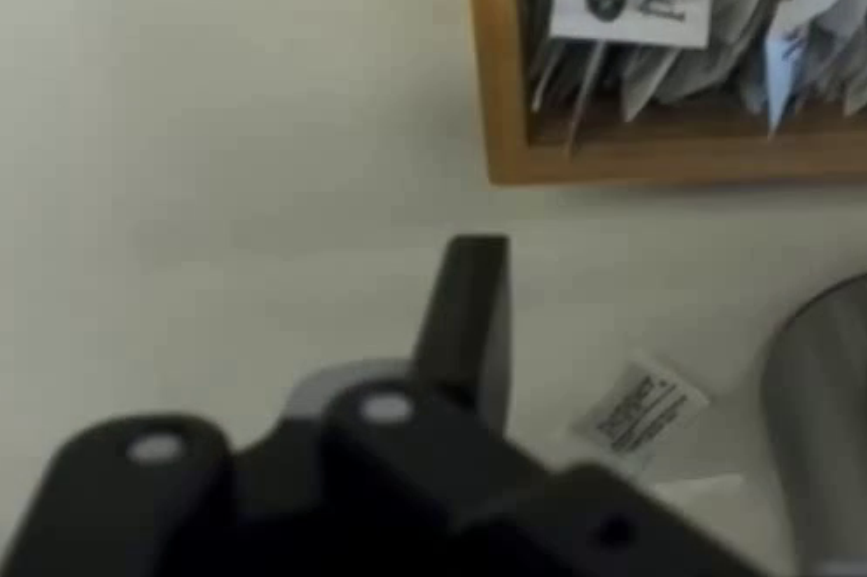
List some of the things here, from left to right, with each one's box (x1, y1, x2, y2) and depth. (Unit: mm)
- white pepper packet: [570, 354, 710, 474]; 341 mm
- white pepper packet: [762, 26, 809, 136]; 224 mm

